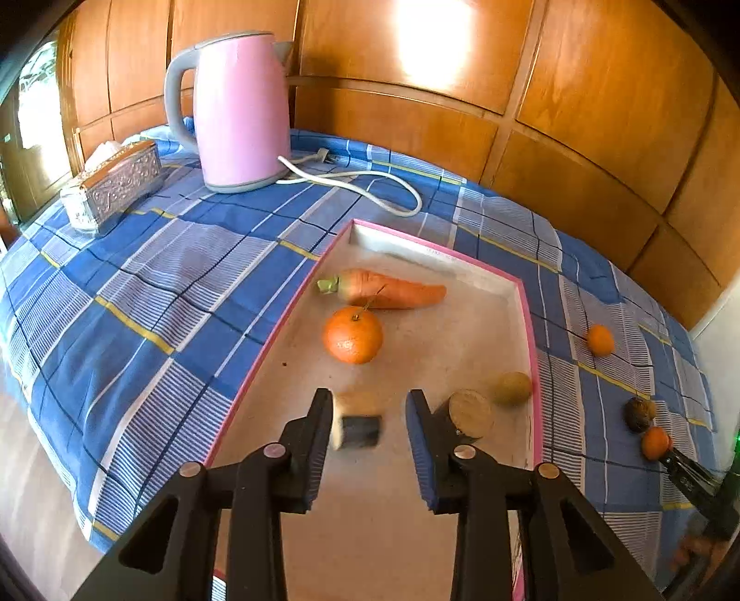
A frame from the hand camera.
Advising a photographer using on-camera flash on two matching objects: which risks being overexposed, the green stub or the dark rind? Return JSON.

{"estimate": "the dark rind"}

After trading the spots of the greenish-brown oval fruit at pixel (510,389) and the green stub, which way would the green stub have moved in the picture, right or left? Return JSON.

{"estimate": "right"}

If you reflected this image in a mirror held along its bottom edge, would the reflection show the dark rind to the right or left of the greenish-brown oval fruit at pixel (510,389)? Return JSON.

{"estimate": "left"}

